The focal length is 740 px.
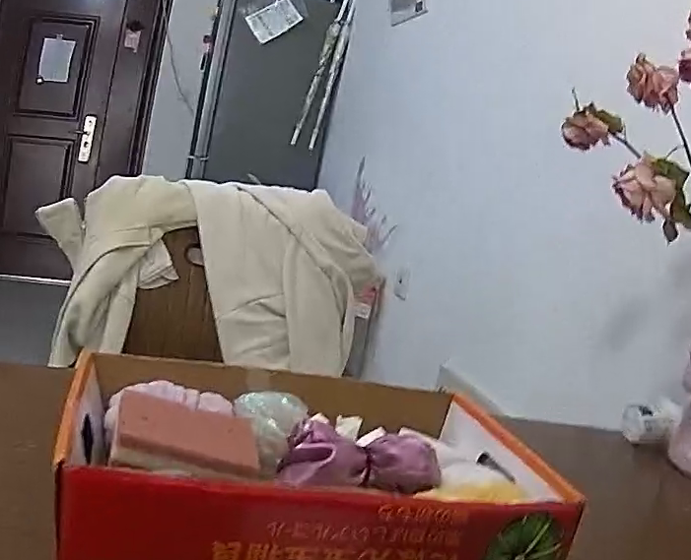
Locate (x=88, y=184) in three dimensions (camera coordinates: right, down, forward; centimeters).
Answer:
(-163.2, -66.3, 453.6)

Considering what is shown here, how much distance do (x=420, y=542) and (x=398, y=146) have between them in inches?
78.16

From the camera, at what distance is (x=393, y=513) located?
0.397 metres

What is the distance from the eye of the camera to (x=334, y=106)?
314.1 centimetres

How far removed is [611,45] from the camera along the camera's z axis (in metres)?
1.265

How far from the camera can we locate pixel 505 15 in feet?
5.566

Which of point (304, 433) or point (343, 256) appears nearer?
point (304, 433)

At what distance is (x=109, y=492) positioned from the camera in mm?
351

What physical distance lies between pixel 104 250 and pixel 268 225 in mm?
281

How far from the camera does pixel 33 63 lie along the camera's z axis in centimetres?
431.1

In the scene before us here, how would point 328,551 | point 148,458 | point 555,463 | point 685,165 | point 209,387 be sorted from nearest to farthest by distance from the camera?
point 328,551 → point 148,458 → point 209,387 → point 555,463 → point 685,165

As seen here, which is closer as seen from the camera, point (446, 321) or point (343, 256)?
point (343, 256)

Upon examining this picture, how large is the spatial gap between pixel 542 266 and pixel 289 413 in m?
0.970

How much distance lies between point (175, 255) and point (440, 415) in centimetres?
71.9

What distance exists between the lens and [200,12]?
450.9 centimetres

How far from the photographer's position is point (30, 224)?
4.463 m

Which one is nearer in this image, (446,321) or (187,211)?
(187,211)

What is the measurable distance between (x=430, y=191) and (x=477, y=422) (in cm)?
146.6

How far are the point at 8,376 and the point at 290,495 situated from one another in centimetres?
40.0

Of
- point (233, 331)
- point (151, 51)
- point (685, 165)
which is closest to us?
point (685, 165)

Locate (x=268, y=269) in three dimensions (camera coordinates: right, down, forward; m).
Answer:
(-0.130, -0.020, 1.258)

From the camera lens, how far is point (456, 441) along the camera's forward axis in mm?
618

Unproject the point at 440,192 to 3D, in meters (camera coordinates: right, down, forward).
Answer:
(0.248, -0.236, 1.931)
